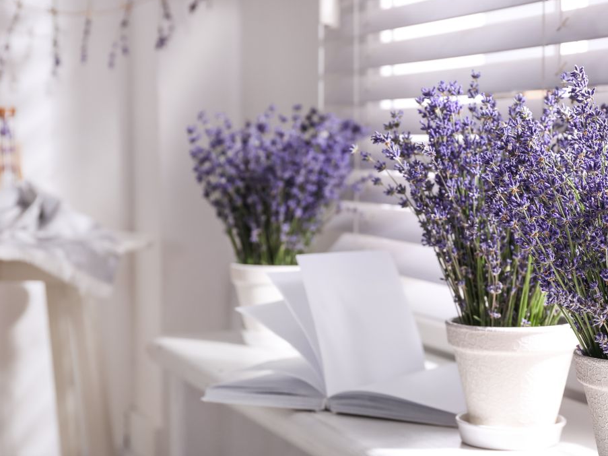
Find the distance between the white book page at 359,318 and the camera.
approximately 1.4 meters
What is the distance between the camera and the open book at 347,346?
approximately 1.3 meters
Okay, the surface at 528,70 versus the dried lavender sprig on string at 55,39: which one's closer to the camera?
the surface at 528,70
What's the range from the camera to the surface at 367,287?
approximately 1.4 meters
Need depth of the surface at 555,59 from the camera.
approximately 1.4 meters
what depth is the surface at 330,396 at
approximately 1.3 meters
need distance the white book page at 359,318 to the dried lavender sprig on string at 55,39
approximately 1.0 meters
